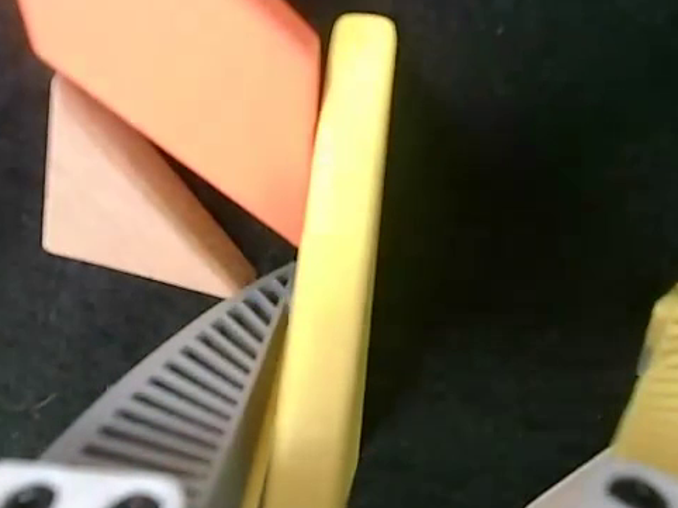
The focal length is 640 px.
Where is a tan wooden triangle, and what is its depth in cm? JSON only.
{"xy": [117, 211], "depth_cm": 10.2}
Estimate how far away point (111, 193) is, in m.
0.10
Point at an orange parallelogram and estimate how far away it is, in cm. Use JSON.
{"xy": [146, 35], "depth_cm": 7.9}
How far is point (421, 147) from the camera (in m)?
0.10
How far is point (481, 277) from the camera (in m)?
0.11
